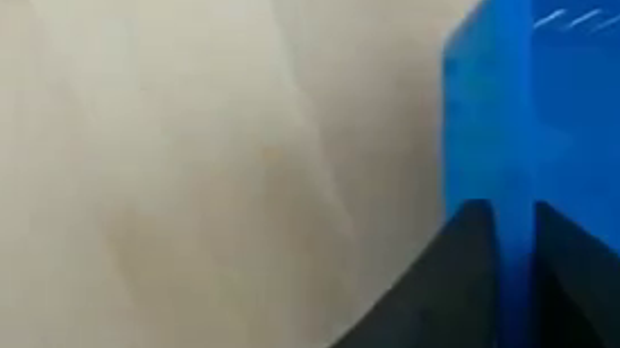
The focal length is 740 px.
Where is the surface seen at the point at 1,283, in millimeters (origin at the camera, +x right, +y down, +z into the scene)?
(-58, 20, 153)

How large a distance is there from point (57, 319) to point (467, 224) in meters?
0.093

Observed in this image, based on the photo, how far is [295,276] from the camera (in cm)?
15.8

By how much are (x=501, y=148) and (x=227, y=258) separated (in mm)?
79

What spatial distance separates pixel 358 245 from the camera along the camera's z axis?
0.524 feet

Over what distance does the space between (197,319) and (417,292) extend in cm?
9.0

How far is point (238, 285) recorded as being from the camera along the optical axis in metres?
0.157

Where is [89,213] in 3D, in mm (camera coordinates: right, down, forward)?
(-42, 7, 154)

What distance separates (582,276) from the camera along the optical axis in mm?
76

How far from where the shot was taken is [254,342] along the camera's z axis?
0.517ft

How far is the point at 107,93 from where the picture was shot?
6.08 inches

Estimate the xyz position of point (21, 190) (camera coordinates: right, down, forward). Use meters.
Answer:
(-0.055, 0.003, 0.153)

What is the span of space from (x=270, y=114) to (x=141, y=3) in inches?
1.36

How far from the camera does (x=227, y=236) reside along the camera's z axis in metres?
0.157

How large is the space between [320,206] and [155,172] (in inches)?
1.34

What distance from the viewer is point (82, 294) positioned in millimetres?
154

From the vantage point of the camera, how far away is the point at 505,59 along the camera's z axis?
0.092m
